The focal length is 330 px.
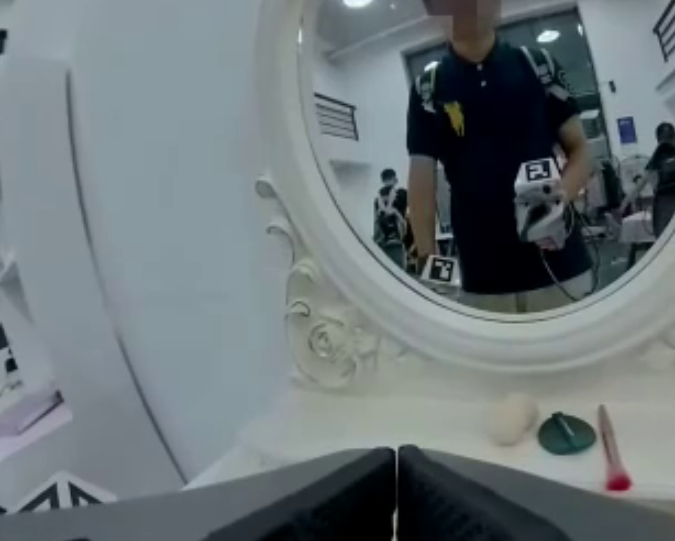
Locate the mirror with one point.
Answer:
[511, 91]

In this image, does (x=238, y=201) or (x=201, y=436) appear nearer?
(x=238, y=201)

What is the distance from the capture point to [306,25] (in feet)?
1.275

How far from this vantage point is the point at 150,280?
2.683ft

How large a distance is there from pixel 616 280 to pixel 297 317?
40.3cm

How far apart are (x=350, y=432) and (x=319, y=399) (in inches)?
4.43

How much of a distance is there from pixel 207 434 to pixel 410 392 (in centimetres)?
73.0

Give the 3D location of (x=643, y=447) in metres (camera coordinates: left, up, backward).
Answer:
(-0.263, -0.158, -0.193)

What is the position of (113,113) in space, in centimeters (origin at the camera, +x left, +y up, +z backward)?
(59.4, 40.4, -77.2)

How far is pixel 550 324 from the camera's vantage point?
11.49 inches

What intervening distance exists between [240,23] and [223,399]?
0.753 metres

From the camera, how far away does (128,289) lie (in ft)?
3.023

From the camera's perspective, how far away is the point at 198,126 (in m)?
0.568

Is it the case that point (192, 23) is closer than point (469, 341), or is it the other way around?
point (469, 341)

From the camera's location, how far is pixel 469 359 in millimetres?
331

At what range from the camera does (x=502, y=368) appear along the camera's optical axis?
311 mm

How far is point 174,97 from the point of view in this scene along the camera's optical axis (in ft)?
1.961

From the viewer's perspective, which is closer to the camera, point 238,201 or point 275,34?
point 275,34
